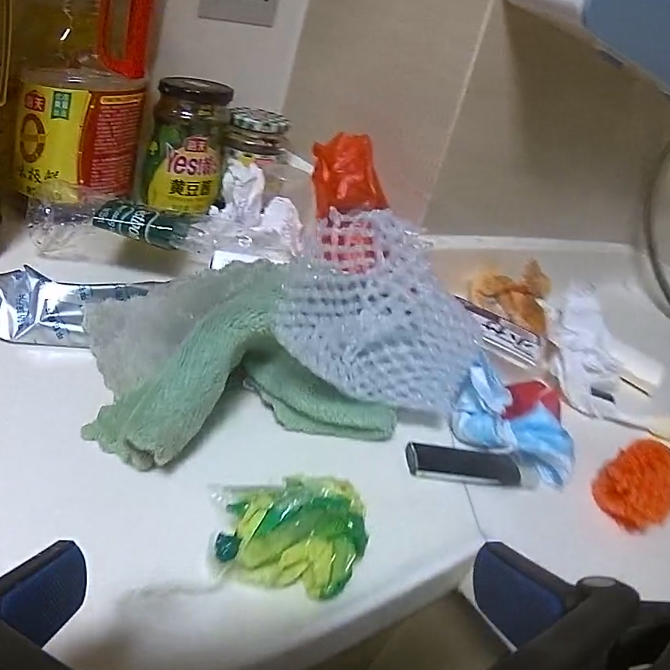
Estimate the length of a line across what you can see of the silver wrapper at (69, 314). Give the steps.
True size ≈ 3.7 cm
Edges: (65, 346), (74, 284)
Size in pixels = √((74 - 65)² + (346 - 284)²) = 63 px
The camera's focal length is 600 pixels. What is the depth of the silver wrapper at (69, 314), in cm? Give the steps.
Depth = focal length × true size / size in pixels = 600 × 3.7 / 63 = 35.2 cm
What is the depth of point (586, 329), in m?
0.42
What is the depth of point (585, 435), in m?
0.39
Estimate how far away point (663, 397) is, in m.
0.47
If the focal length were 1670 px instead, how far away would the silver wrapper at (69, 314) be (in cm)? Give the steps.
Depth = focal length × true size / size in pixels = 1670 × 3.7 / 63 = 98.1 cm
